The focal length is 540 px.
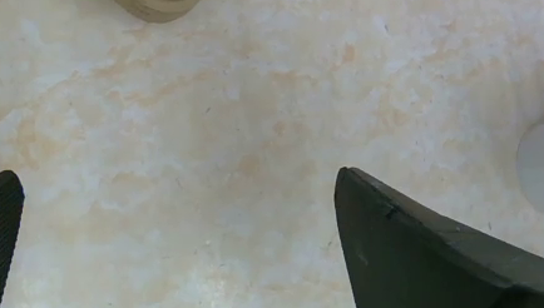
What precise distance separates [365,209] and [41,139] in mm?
354

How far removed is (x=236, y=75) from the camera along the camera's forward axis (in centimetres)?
50.1

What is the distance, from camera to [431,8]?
616 mm

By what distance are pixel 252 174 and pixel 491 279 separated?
422 millimetres

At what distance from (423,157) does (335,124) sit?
108mm

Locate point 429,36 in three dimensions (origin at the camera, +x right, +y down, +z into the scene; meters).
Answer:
(0.166, -0.127, 0.611)

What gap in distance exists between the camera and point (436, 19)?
0.618 metres

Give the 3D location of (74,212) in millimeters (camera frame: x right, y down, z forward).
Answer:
(-160, 48, 425)

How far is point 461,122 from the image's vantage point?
2.037ft

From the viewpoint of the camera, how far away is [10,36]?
40.9cm

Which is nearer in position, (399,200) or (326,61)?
(399,200)

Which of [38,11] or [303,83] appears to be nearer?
[38,11]

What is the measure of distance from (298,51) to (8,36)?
0.270 metres

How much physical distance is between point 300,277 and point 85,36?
289 millimetres

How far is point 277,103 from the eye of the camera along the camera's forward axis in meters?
0.519

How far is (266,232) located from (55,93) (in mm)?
224

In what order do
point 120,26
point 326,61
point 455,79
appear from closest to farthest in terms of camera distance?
1. point 120,26
2. point 326,61
3. point 455,79

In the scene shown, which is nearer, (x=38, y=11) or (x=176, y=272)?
(x=38, y=11)

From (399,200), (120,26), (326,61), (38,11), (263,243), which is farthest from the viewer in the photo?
(326,61)

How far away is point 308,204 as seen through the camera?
52.7 cm

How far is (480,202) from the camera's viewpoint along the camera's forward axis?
623mm

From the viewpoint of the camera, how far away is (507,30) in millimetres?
665

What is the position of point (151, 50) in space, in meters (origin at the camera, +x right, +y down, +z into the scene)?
(-0.107, -0.091, 0.465)
